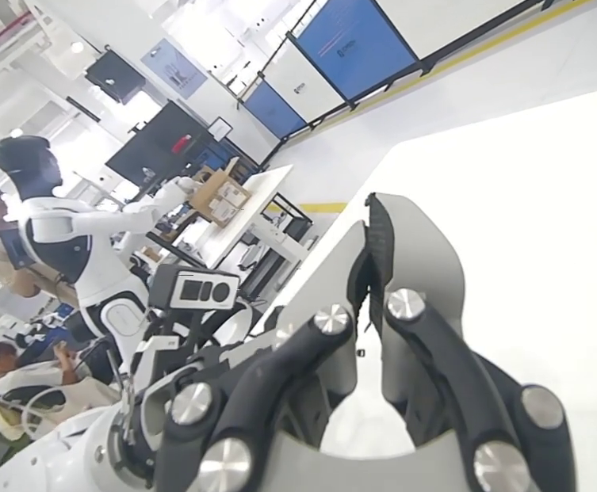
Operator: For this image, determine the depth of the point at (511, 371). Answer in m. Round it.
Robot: Around 0.26 m.
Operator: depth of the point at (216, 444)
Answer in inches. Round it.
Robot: Somewhere near 3 in.
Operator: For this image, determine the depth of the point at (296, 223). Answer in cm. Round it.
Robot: 278 cm from the camera.
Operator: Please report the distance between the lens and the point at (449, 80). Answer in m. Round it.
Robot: It's about 2.43 m away.
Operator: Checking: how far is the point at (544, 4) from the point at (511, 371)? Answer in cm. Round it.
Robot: 277 cm
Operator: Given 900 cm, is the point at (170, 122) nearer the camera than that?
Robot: yes
